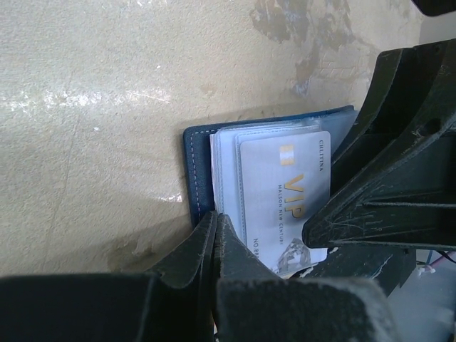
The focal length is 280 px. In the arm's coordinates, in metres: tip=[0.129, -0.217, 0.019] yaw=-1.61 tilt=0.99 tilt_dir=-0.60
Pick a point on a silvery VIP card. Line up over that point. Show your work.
Silvery VIP card: at (286, 169)
Spot straight below the gripper: (207, 216)
Gap right in the image ≈ 0.032 m
Gap up in the image ≈ 0.026 m
Image right, in the arm's axes = (cos(yaw), sin(yaw)) = (cos(-1.61), sin(-1.61)) = (-0.039, -0.999)
Image up, in the arm's axes = (-sin(yaw), cos(yaw)) = (0.999, -0.039)
Move = gap right × image right + gap up × image up = 0.032 × (-0.039, -0.999) + 0.026 × (0.999, -0.039) = (0.025, -0.033) m
New position = tip + move = (0.129, -0.217) + (0.025, -0.033) = (0.154, -0.250) m
Length of the move = √(0.025² + (-0.033)²) = 0.041 m
Lined up before moving (within 0.02 m)? 0.041 ≥ 0.02, so no
